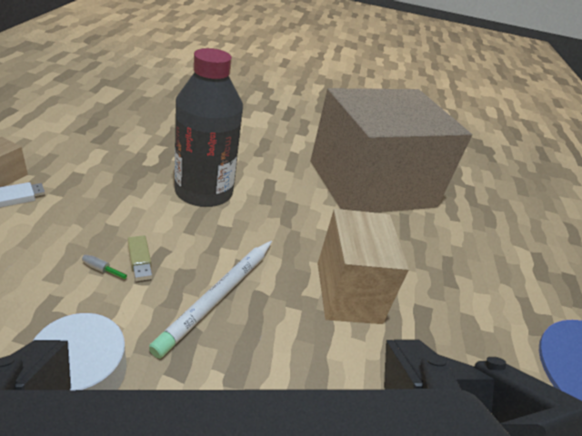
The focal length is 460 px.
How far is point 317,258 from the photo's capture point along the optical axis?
394mm

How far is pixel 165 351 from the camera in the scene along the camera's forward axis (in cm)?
29.0

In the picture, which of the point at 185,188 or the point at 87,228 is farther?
the point at 185,188

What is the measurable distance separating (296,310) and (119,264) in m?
0.142

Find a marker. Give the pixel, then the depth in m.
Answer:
[206, 302], 0.322 m

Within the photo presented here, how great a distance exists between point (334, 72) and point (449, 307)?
1.568 ft

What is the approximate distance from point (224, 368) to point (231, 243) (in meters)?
0.120

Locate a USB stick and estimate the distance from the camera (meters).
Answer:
(140,257), 0.346 meters

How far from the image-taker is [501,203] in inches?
20.20

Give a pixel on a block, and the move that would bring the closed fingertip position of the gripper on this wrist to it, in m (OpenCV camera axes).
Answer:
[360, 267], offset (0.065, -0.010, 0.173)

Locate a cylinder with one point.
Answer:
(91, 350)

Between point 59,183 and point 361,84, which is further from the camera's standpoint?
point 361,84

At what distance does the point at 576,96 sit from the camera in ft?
2.738

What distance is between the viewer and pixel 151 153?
473mm

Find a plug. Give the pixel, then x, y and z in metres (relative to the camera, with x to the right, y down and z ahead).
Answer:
(102, 265), at (-0.141, 0.036, 0.334)

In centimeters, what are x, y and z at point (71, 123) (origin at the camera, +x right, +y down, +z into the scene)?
(-24.2, -10.5, 49.2)

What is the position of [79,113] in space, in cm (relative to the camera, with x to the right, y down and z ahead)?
(-24.2, -12.0, 51.1)

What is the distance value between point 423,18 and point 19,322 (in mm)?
1089

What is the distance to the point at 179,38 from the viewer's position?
74.3cm

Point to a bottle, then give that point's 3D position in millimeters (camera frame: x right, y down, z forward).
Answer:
(207, 132), at (-68, -70, 371)

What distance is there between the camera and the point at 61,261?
0.341 m

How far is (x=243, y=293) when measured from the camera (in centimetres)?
34.8
